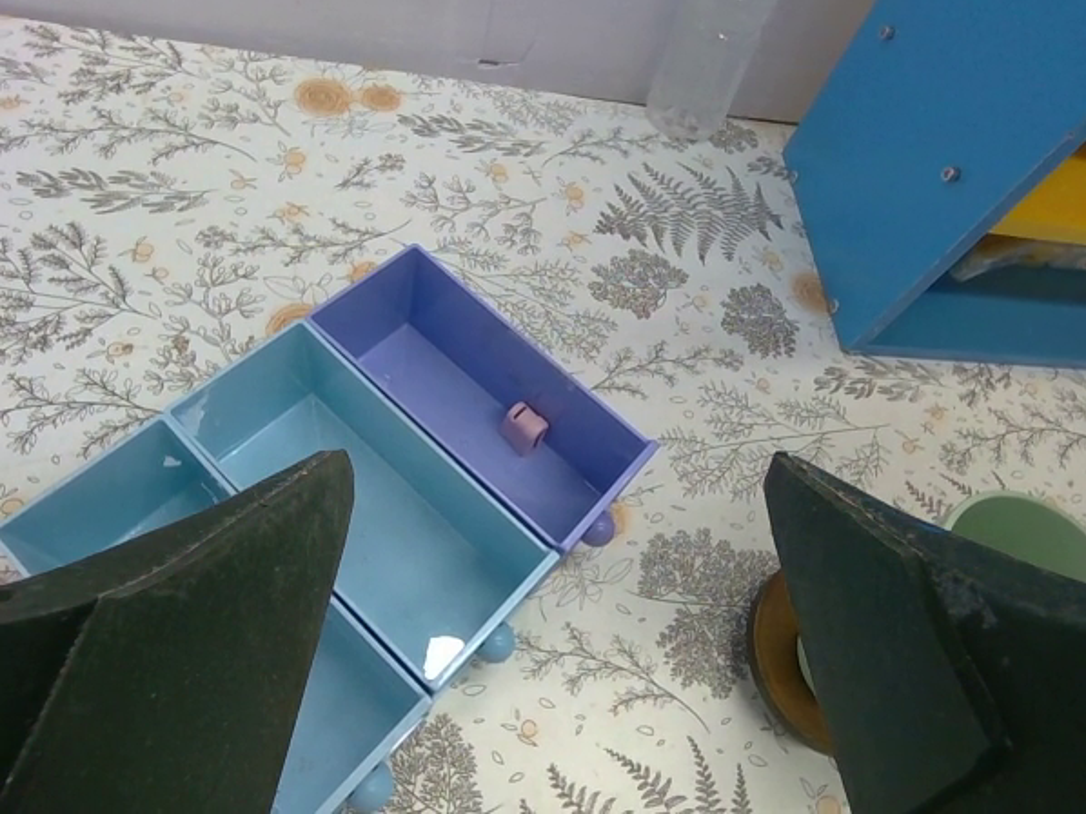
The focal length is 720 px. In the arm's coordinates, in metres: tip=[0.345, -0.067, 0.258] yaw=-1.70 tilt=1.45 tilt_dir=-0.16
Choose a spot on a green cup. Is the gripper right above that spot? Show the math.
Green cup: at (1014, 524)
Going straight down, the gripper lands at: (467, 642)
Gap right in the picture: about 0.211 m
Gap up in the picture: about 0.043 m
Picture right, in the arm's axes = (cos(yaw), sin(yaw)) = (cos(-1.70), sin(-1.70)) = (-0.129, -0.992)
Picture up, in the arm's axes = (-sin(yaw), cos(yaw)) = (0.992, -0.129)
Move = gap right * picture right + gap up * picture up = 0.211 * (-0.129, -0.992) + 0.043 * (0.992, -0.129) = (0.015, -0.215) m
Target = tip + move = (0.345, -0.067) + (0.015, -0.215) = (0.360, -0.282) m
Distance to move = sqrt(0.015^2 + (-0.215)^2) = 0.216 m
Lined up (within 0.02 m)? 0.216 >= 0.02, so no
